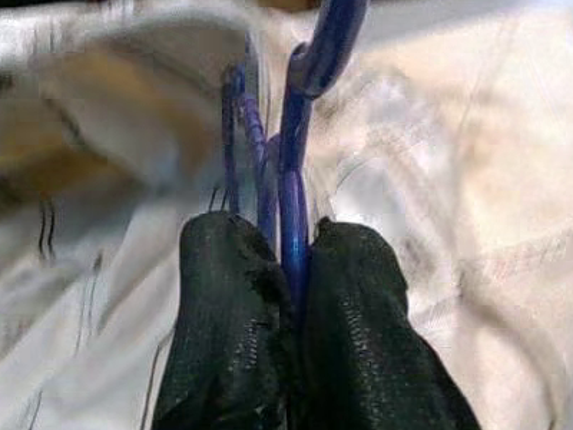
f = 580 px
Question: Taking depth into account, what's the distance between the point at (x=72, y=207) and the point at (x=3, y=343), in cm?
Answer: 7.5 cm

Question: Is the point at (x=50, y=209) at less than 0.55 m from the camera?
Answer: Yes

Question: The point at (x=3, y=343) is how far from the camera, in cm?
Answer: 26.3 cm

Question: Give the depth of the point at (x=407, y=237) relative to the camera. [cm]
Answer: 25.9 cm

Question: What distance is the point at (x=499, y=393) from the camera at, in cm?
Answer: 21.4 cm

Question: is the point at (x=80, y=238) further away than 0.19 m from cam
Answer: Yes

